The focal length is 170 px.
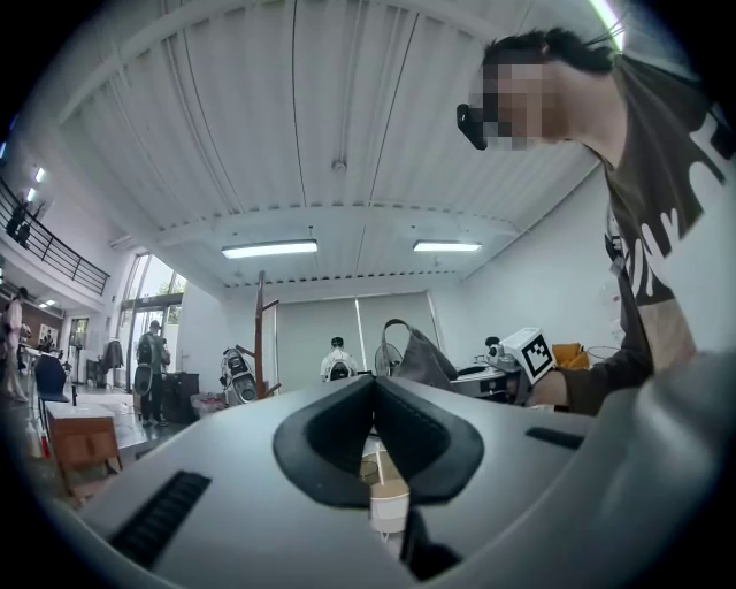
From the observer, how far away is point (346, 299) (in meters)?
3.892

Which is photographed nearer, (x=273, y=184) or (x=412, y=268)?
(x=273, y=184)

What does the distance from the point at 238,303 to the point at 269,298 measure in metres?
0.717

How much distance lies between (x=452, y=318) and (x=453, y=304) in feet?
1.213

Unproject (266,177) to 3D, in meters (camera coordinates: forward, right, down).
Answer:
(1.360, -1.017, -1.132)

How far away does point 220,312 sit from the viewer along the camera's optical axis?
307.5 cm

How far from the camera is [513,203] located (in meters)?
2.064

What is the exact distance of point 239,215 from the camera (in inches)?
65.40

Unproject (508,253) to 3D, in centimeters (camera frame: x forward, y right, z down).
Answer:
(300.7, 287.5, -82.8)

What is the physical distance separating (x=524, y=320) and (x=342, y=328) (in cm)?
377.4

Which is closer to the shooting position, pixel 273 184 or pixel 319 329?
pixel 273 184

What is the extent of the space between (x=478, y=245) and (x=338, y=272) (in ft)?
8.536

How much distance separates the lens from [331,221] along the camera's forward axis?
1983mm

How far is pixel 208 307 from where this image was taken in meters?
3.032

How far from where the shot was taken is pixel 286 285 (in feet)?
11.747

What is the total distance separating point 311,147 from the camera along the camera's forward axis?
1.204 meters

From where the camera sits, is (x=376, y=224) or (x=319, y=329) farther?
(x=319, y=329)

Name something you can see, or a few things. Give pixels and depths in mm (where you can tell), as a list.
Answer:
- bag [423, 358]
- coat stand [259, 343]: 688 mm
